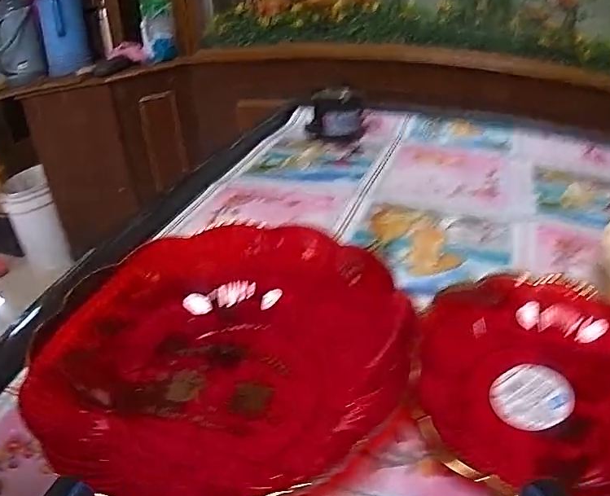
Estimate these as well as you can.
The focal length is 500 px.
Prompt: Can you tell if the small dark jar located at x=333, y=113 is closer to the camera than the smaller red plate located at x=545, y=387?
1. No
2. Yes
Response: 1

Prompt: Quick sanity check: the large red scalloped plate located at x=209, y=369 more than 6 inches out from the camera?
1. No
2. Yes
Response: 2

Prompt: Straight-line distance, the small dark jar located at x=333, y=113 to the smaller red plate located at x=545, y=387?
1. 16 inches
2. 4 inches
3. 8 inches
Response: 1

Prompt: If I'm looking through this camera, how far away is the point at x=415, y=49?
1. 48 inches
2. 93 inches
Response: 1

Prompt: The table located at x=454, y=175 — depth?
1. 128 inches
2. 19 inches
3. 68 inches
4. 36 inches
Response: 2

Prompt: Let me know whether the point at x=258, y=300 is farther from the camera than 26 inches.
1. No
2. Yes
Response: 1

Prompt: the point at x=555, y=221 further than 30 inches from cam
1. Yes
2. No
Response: 2

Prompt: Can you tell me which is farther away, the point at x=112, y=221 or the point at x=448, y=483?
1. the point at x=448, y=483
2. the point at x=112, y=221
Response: 2

